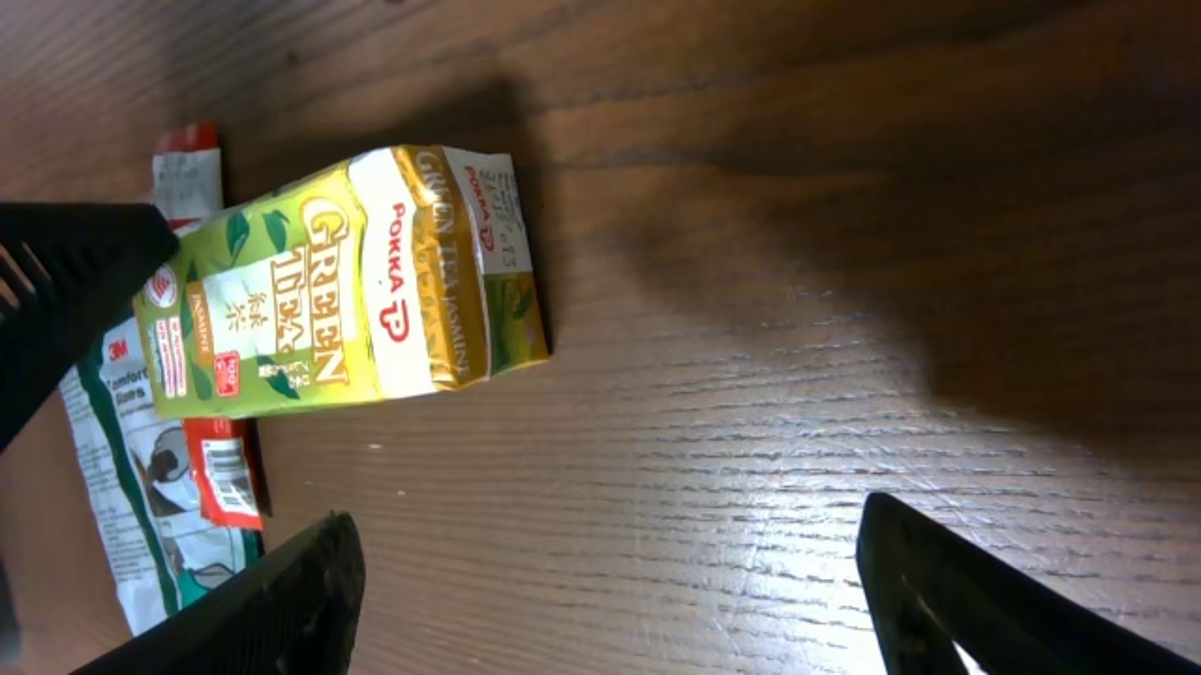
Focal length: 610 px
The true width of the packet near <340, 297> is 0.055 metres.
